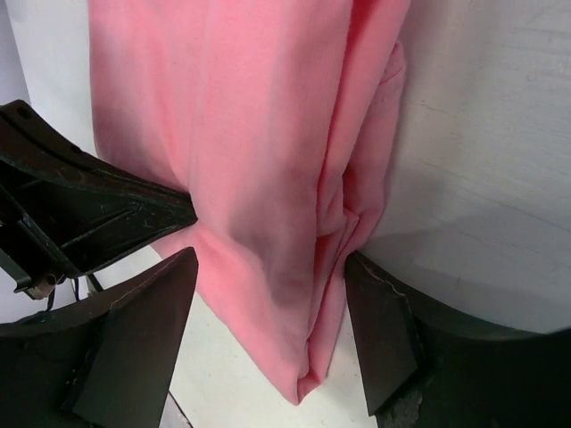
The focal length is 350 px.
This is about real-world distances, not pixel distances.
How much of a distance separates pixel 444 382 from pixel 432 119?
7.7cm

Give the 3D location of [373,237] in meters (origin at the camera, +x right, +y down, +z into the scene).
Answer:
(0.034, 0.007, 0.137)

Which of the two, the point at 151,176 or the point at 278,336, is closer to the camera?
the point at 278,336

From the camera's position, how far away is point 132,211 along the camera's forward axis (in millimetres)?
208

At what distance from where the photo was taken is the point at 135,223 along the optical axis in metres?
0.212

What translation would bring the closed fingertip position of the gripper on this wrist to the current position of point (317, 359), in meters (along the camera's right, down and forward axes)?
(0.022, 0.052, 0.020)

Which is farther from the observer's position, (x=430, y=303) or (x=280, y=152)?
(x=280, y=152)

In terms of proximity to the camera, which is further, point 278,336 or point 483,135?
point 278,336

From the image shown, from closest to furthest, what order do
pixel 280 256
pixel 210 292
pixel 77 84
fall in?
pixel 280 256
pixel 210 292
pixel 77 84

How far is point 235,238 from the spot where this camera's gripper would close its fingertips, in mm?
26

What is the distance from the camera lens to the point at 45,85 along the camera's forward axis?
0.490 meters

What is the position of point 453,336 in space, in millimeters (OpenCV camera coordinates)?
(30, 21, 62)

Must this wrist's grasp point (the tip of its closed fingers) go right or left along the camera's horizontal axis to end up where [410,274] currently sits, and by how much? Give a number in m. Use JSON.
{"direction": "right", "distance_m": 0.053}

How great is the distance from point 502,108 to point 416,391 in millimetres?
76

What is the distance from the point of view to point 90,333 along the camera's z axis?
0.068m

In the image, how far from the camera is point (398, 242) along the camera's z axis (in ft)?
0.423

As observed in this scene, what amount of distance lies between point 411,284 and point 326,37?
0.089 m

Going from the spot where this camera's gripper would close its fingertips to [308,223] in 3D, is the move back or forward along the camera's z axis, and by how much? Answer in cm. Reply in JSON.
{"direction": "back", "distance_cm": 2.3}

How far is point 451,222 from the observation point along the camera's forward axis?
11.2 cm

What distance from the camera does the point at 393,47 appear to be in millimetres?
98

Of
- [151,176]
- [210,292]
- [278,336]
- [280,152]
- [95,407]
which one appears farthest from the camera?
[151,176]

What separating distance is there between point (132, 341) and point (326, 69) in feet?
0.296

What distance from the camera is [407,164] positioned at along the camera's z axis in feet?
0.387

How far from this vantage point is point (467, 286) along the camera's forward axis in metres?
0.114

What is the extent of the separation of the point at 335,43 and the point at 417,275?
0.083 m

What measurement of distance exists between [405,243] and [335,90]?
60 mm

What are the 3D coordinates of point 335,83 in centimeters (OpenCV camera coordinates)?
(1.5, -3.9, 10.1)
